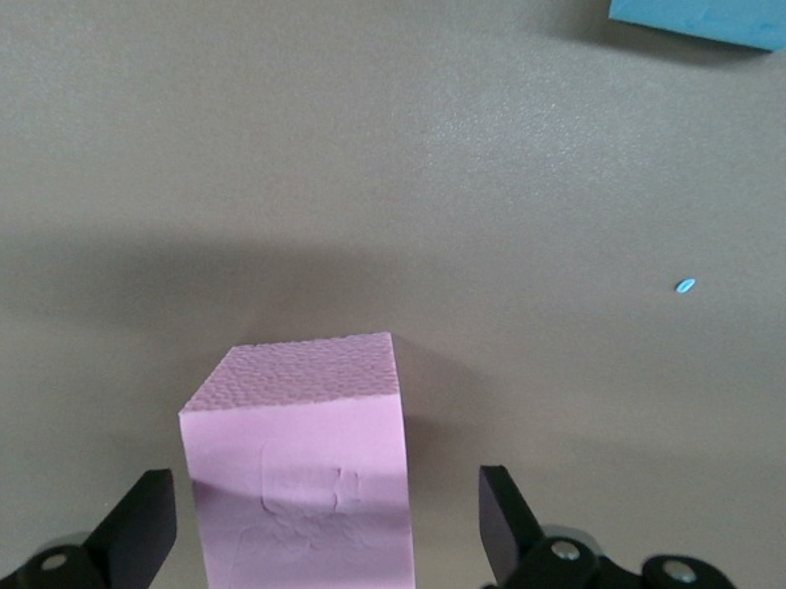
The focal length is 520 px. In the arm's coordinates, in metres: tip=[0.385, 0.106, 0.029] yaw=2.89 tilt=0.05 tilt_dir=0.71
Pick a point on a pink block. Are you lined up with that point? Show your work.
Pink block: pixel (294, 440)
Going straight down, the gripper lands at: (327, 477)
Error right in the image ≈ -0.005 m
Error up in the image ≈ 0.028 m
Image right, in the arm's axes = (cos(yaw), sin(yaw)) = (cos(2.89), sin(2.89)) = (-0.969, 0.249)
Image up, in the arm's axes = (-sin(yaw), cos(yaw)) = (-0.249, -0.969)
Move = error right · image right + error up · image up = -0.005 · (-0.969, 0.249) + 0.028 · (-0.249, -0.969) = (-0.002, -0.028) m
Target = tip + move = (0.385, 0.106) + (-0.002, -0.028) = (0.383, 0.078) m
Distance to move = √((-0.002)² + (-0.028)²) = 0.028 m
Lined up (within 0.02 m)? 0.028 ≥ 0.02, so no
